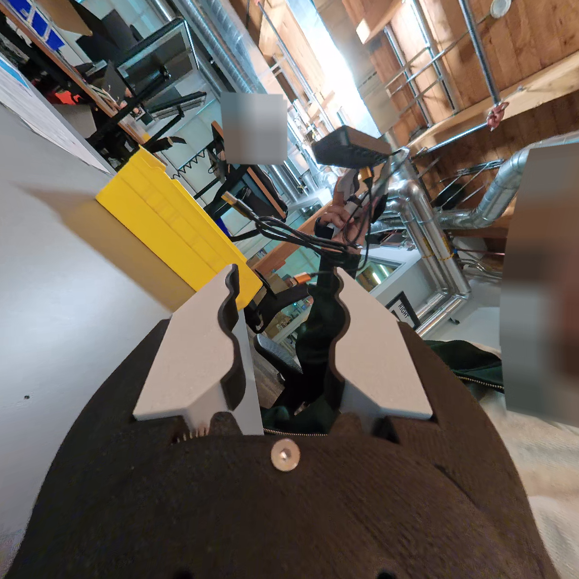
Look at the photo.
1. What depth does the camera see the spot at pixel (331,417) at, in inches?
15.0 in.
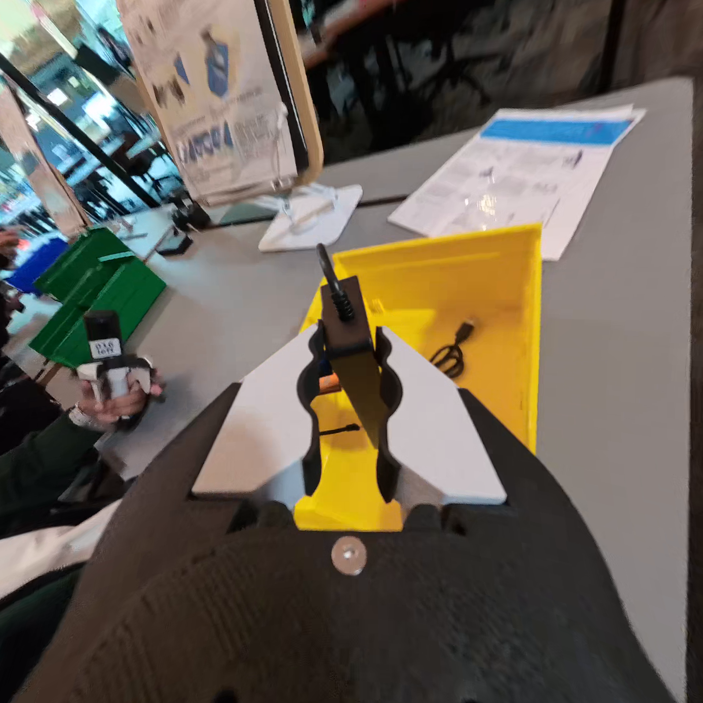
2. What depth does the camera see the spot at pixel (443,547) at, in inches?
2.0 in.
